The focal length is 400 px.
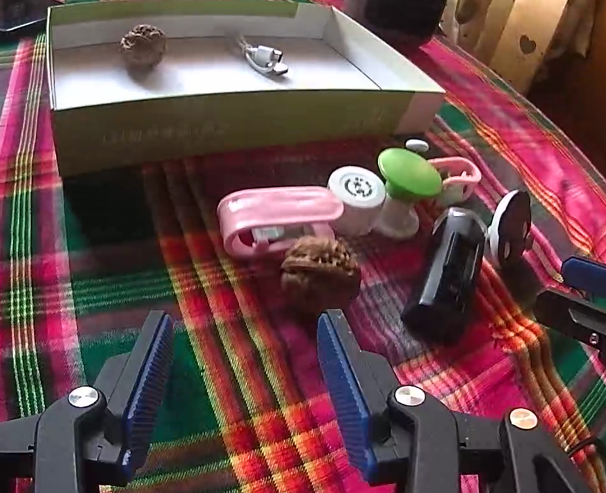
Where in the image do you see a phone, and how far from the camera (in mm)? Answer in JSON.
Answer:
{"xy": [8, 13], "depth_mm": 226}

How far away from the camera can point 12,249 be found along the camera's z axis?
0.402 ft

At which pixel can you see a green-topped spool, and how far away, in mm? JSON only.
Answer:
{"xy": [408, 176], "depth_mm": 173}

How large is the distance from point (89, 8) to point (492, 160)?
1.044 ft

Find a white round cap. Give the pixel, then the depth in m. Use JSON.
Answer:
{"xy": [357, 189], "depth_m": 0.173}

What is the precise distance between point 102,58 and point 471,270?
9.98 inches

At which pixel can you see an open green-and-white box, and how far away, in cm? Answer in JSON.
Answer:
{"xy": [232, 115], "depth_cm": 17.4}

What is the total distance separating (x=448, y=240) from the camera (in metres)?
0.168

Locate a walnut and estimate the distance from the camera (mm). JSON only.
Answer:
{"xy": [142, 47], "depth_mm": 204}

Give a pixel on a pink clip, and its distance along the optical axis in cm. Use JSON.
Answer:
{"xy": [277, 218], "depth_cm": 14.6}

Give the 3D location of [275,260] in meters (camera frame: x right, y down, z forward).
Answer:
(-0.011, 0.006, 0.158)

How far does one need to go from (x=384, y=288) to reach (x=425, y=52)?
377 millimetres

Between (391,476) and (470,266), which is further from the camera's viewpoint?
(470,266)

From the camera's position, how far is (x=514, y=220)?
191 mm

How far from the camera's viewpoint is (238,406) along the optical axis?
118 millimetres

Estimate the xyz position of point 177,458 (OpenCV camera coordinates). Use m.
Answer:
(-0.035, 0.064, 0.102)

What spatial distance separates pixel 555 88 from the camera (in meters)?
0.894

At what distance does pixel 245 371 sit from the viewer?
0.412ft

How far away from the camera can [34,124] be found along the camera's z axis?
16.6cm

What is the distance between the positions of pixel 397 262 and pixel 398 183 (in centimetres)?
3.6

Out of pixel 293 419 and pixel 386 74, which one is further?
pixel 386 74

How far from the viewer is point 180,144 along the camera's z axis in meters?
0.171

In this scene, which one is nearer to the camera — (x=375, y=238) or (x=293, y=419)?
(x=293, y=419)
